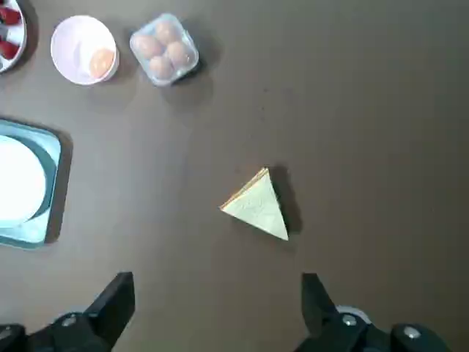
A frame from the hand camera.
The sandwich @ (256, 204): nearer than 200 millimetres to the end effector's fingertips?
no
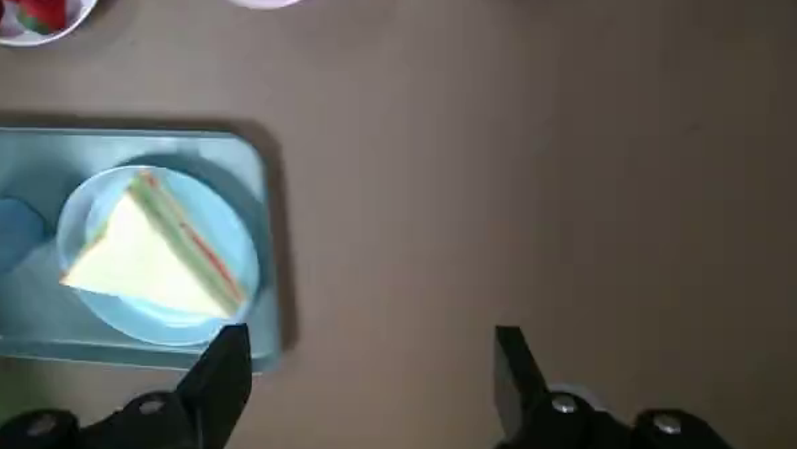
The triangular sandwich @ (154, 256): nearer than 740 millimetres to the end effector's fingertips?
yes
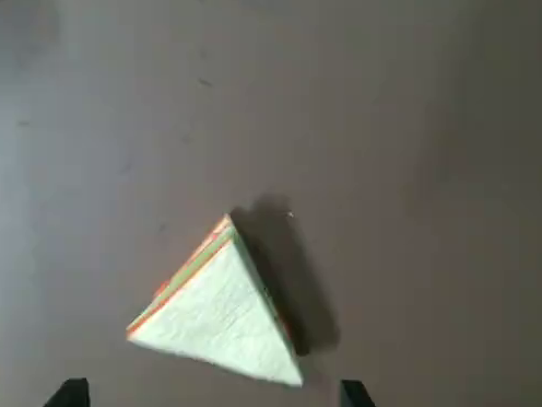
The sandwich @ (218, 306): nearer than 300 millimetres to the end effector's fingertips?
yes
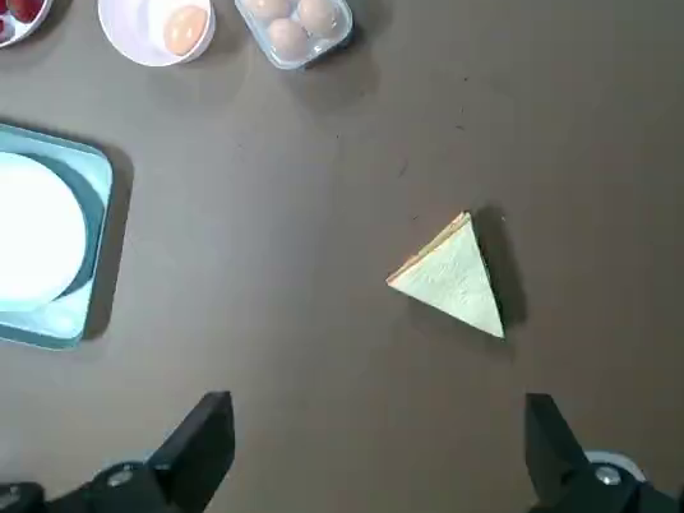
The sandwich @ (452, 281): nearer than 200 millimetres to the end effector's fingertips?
no
